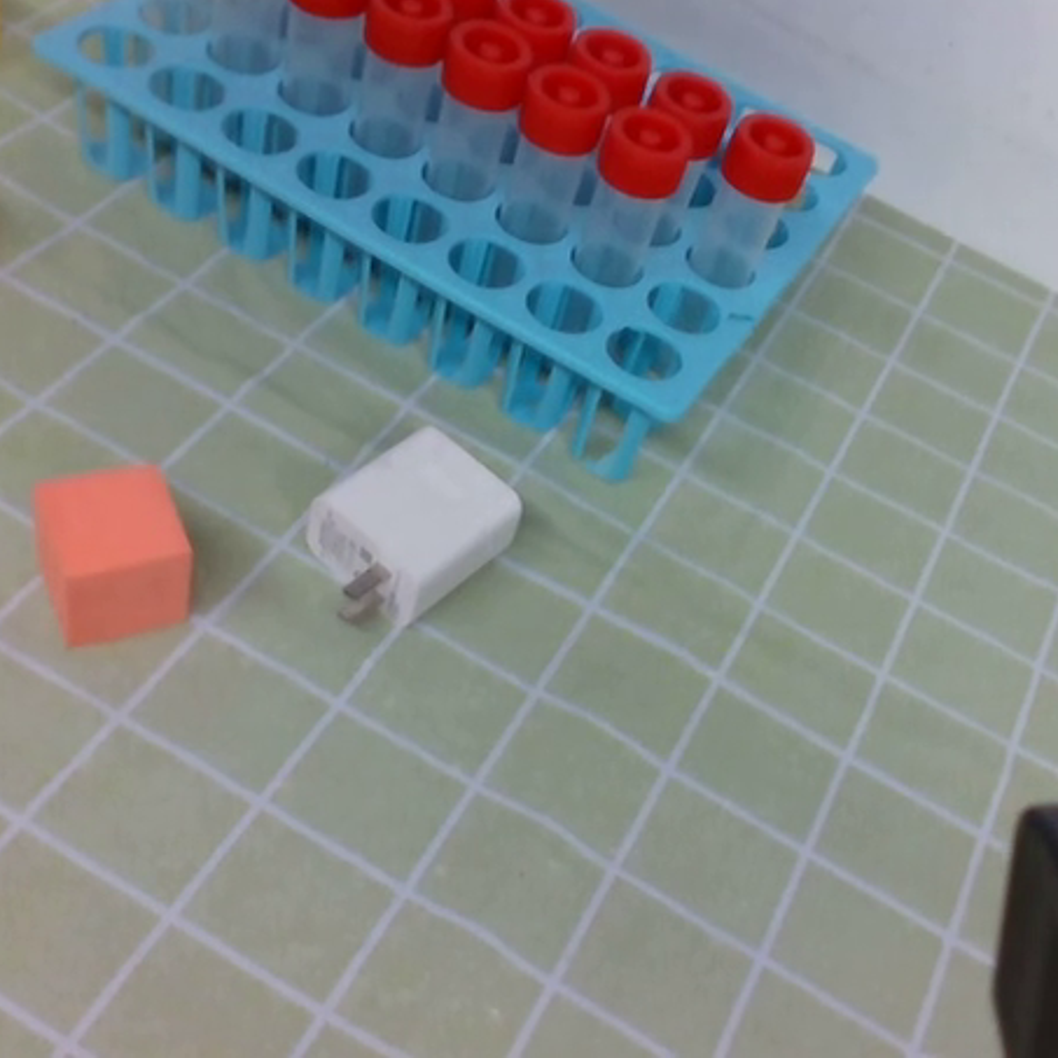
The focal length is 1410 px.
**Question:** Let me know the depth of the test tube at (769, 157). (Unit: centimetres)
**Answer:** 46.5 centimetres

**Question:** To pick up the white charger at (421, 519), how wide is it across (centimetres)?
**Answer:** 5.9 centimetres

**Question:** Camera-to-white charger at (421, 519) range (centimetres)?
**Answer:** 43.4 centimetres

